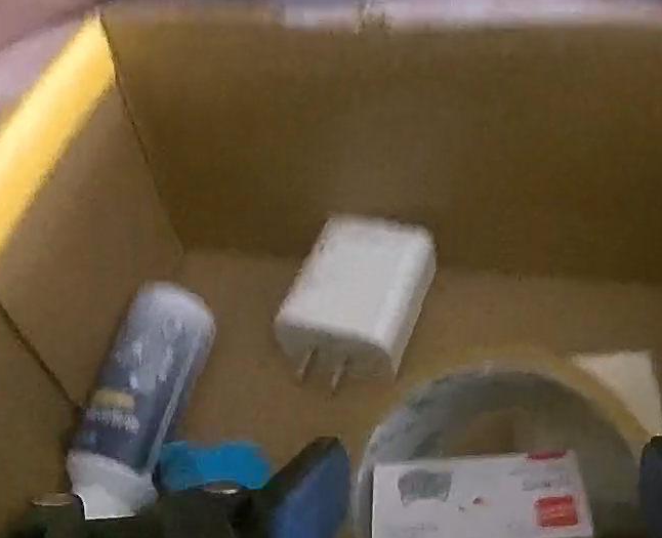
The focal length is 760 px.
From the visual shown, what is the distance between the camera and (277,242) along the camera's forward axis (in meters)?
0.32

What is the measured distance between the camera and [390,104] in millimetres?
245

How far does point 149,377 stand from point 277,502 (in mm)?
164

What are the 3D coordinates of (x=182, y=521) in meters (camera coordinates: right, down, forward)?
(-0.019, 0.030, 0.089)

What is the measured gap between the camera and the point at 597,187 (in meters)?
0.24

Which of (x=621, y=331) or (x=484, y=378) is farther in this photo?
(x=621, y=331)

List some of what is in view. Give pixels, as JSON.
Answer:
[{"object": "small carton", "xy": [481, 516]}]

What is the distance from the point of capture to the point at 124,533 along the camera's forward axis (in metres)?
0.09

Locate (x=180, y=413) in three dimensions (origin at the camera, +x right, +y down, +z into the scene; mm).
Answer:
(-55, 51, 270)

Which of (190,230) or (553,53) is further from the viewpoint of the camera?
(190,230)

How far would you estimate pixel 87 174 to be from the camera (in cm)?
25.7

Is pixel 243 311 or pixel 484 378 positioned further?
pixel 243 311

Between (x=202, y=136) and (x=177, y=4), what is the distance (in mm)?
256

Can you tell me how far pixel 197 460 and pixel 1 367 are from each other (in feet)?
0.23

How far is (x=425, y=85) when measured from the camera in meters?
0.24

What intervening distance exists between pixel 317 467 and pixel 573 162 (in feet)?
0.53

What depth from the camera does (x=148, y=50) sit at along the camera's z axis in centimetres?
25.4

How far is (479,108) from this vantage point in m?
0.24
